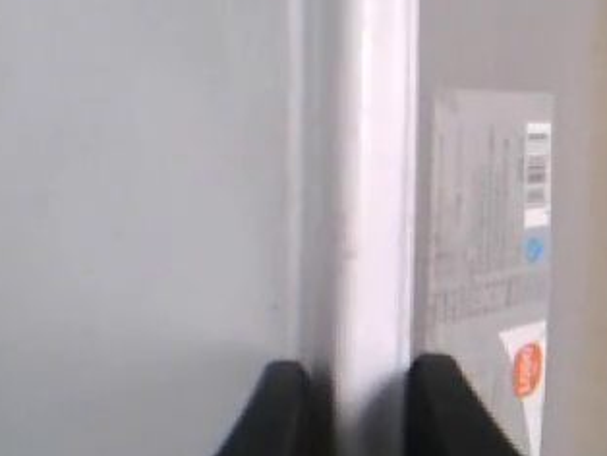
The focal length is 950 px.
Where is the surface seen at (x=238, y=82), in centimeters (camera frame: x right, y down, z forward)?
(-0.9, -2.1, 13.4)

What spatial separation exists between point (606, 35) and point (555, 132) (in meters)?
0.018

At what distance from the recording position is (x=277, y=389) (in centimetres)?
10.7

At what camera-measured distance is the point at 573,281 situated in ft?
0.532

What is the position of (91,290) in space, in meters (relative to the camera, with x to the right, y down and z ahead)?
(-0.035, 0.010, 0.162)

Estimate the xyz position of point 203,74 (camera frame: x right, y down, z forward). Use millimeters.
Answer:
(-15, -22, 139)

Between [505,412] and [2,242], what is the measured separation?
0.314ft

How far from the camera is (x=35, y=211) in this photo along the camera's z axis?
0.561 ft

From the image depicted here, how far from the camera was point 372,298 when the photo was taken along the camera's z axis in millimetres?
111

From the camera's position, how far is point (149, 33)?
0.147 m

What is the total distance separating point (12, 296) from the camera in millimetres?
178

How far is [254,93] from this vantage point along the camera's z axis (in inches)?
5.21

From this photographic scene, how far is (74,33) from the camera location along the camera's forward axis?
16.0 centimetres

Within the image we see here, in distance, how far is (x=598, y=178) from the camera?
0.521ft

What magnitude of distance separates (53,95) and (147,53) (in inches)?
1.03
